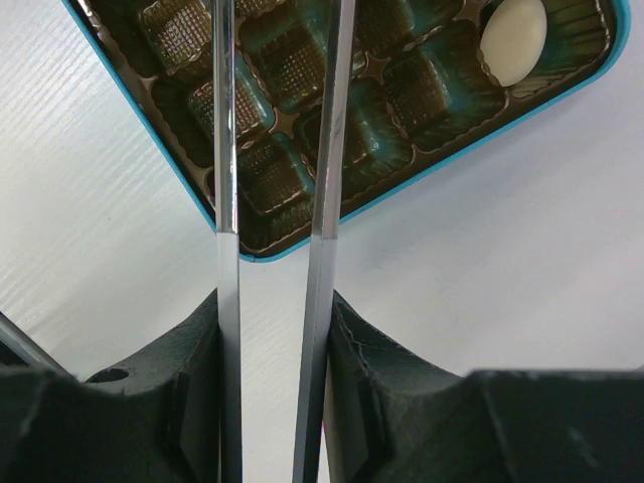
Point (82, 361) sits 25.9 centimeters from the camera.
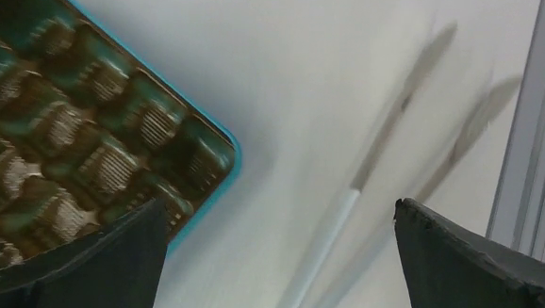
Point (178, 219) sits 23.8 centimeters from the camera.
